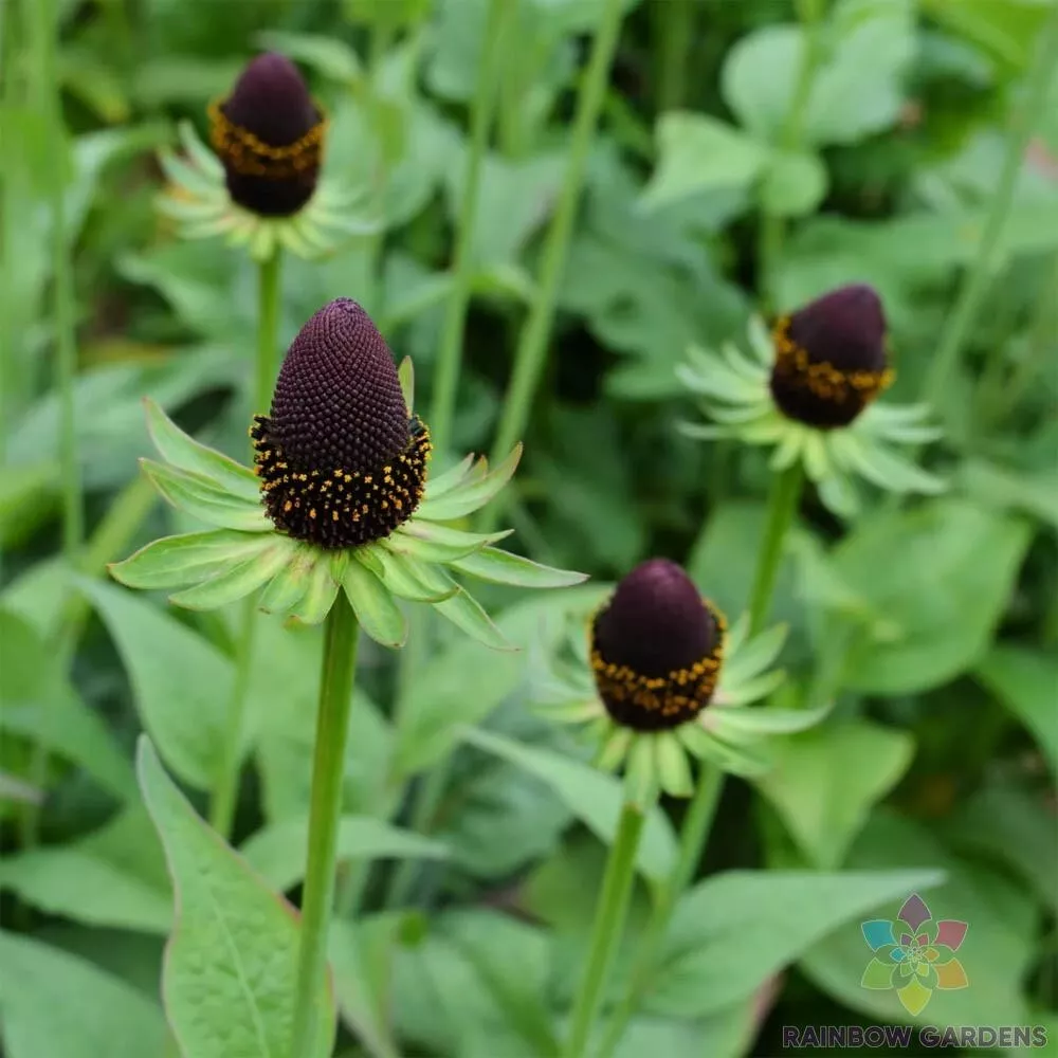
Looking at this photo, what's the depth of the point at (x=877, y=533) (inches)? Roughly is fine.
=> 21
does the camera sit more than 10 in from the green leaf seen at (x=760, y=930)
=> Yes.
Give me the range from the camera to the green flower stem seen at (x=248, y=612). Use inches. Roughly is fine.
=> 15
So is the yellow pollen ring seen at (x=660, y=690) further from the camera than 6.1 in, would you say?
=> Yes.
What's the z-distance of the dark purple cone seen at (x=340, y=435) from the camera (inches)? Roughly is fine.
=> 12
What's the camera depth reading for the point at (x=503, y=858) (inches)? Roughly is fine.
=> 19
